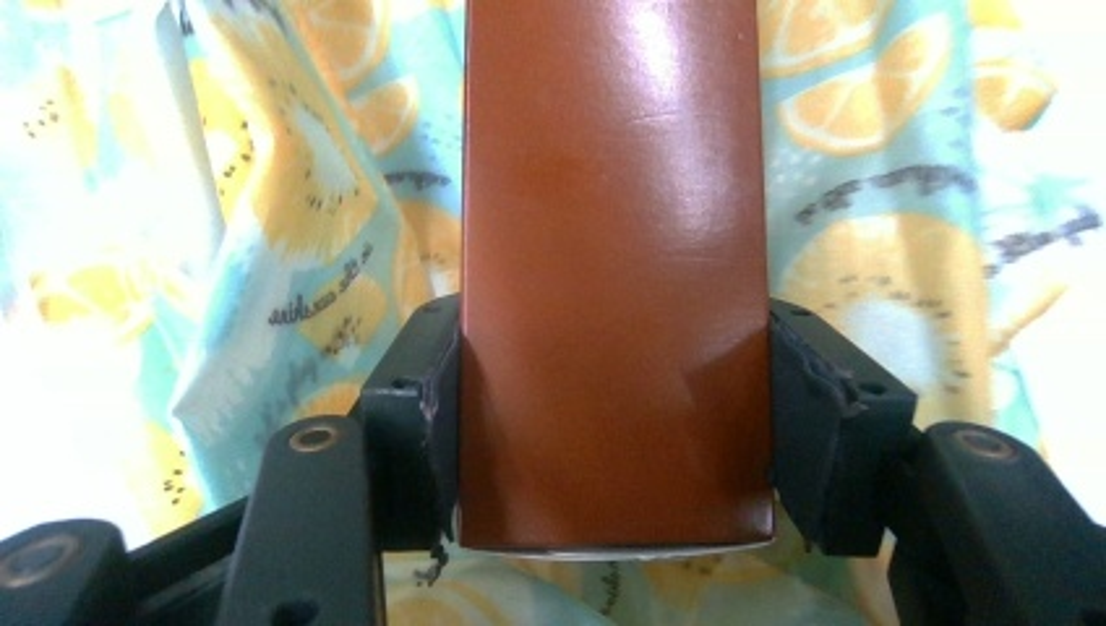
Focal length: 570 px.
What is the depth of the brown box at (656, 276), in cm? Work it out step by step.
True size ~ 4.4 cm
Edges: (465, 276), (765, 276)
Size in the image = 765 - 465 = 300 px
Distance from the camera = focal length * true size / size in the image = 570 * 4.4 / 300 = 8.4 cm
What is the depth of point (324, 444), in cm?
6.5
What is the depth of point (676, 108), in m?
0.086
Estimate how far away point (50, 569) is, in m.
0.050
